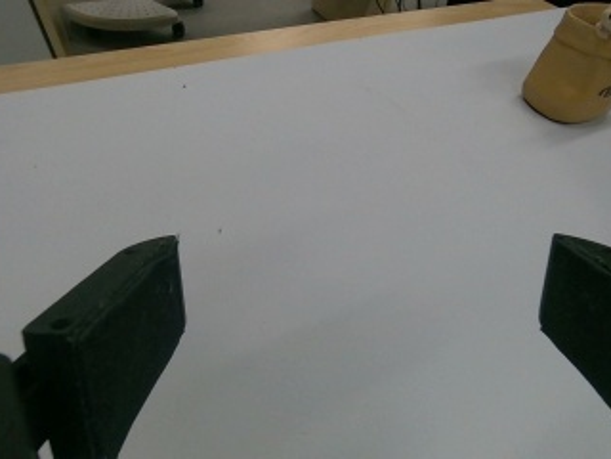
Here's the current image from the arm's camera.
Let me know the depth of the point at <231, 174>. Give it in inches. 11.3in, roughly.
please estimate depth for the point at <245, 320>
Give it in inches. It's roughly 8.4in from the lens.
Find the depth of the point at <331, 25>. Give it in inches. I'd say 20.2in.
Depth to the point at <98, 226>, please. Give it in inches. About 9.9in from the camera.
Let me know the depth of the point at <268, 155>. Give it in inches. Somewhere near 12.0in.
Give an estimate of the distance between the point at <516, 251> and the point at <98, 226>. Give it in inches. Around 10.1in.
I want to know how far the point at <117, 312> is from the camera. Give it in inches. It's roughly 2.8in from the lens.
